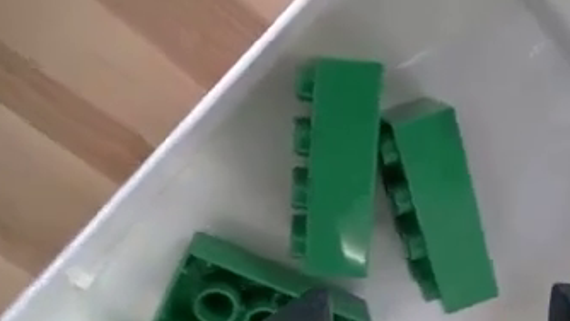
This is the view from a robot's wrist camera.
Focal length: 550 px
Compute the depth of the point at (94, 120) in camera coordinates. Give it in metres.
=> 0.199
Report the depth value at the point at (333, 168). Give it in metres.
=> 0.163
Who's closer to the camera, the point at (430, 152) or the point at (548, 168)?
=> point at (430, 152)
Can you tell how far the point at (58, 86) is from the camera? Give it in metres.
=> 0.196
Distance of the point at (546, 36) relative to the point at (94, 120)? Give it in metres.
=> 0.156
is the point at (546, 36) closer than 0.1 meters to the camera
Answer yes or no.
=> No
